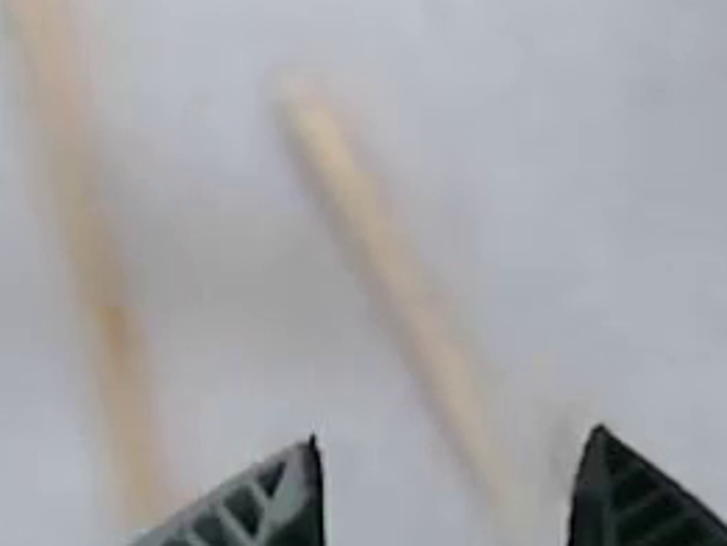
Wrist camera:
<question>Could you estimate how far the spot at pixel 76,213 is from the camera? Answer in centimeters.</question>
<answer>It's 16.6 centimeters away.</answer>
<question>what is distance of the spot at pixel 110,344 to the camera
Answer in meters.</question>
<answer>The spot at pixel 110,344 sits about 0.171 meters away.</answer>
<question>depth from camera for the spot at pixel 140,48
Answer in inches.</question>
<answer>The camera is 6.3 inches from the spot at pixel 140,48.</answer>
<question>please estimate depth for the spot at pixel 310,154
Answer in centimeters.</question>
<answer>Around 16.1 centimeters.</answer>
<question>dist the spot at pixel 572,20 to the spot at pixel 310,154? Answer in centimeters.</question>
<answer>approx 3.7 centimeters</answer>
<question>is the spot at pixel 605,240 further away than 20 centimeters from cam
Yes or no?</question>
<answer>no</answer>
